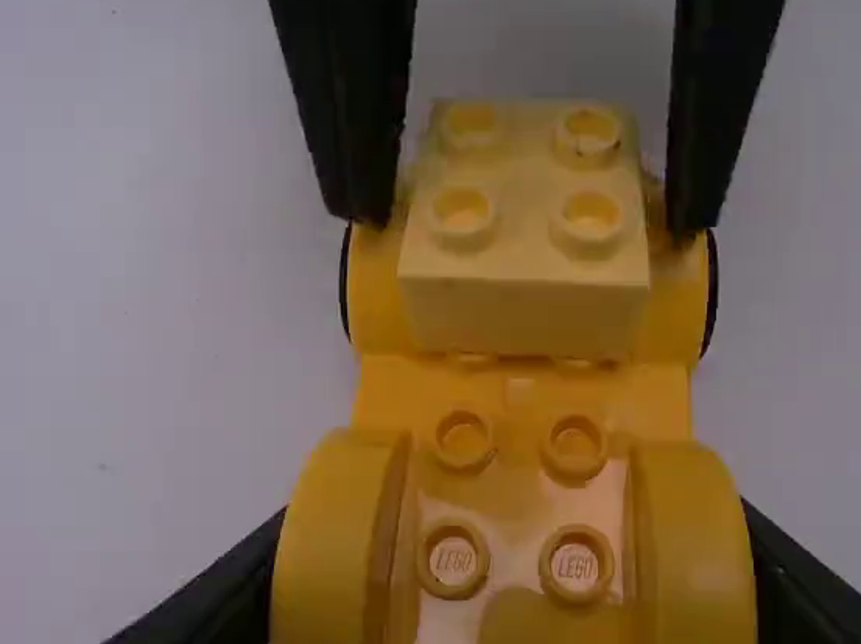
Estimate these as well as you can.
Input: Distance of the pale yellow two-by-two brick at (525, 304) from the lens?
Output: about 8 centimetres
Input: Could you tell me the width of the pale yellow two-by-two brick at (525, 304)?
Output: about 3 centimetres
